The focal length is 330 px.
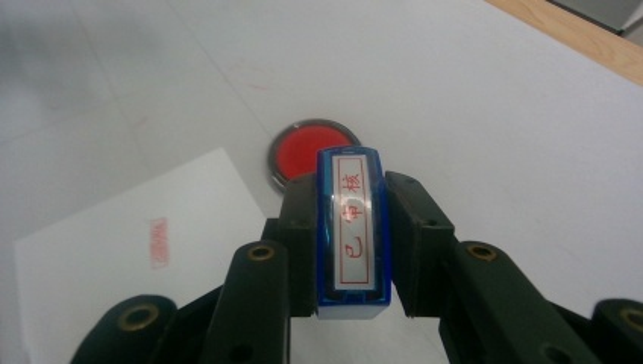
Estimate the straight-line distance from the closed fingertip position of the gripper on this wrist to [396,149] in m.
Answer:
0.154

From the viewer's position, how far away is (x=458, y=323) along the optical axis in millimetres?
68

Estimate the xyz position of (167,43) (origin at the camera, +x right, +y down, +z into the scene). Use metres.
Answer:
(-0.156, -0.140, 0.333)

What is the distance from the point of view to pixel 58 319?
18.9cm

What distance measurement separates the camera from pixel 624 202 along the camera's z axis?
227mm

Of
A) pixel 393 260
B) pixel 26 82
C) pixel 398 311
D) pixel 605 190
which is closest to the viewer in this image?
pixel 393 260

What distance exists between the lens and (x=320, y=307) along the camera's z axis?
0.275 feet

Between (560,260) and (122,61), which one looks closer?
(560,260)

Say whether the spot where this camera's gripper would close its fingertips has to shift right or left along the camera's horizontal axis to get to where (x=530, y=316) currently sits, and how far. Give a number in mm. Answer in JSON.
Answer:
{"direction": "right", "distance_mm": 25}

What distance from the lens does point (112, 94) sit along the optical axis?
29.2cm

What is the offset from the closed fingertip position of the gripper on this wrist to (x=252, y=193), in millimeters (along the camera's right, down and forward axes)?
(-57, 2, 122)

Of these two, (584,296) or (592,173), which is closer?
(584,296)

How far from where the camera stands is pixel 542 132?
0.262 meters

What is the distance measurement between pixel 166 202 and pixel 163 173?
0.086 ft

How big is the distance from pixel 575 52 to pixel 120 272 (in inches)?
16.88

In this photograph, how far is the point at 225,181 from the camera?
24.0 centimetres

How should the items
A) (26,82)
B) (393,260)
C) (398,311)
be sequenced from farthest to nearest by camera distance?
(26,82) → (398,311) → (393,260)

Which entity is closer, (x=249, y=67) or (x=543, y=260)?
(x=543, y=260)

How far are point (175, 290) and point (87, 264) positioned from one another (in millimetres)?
63

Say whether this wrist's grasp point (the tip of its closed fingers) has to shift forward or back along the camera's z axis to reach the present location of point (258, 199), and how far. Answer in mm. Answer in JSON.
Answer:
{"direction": "forward", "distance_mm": 119}

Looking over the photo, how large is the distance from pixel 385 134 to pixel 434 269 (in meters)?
0.198

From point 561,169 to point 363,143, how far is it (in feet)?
0.485

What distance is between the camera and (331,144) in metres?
0.241

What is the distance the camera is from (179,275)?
20.2 centimetres

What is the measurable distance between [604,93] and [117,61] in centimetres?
45.0

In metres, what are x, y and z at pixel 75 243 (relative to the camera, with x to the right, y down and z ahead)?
(-0.161, 0.041, 0.215)

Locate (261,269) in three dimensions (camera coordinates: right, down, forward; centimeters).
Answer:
(-1.2, 1.7, 6.5)
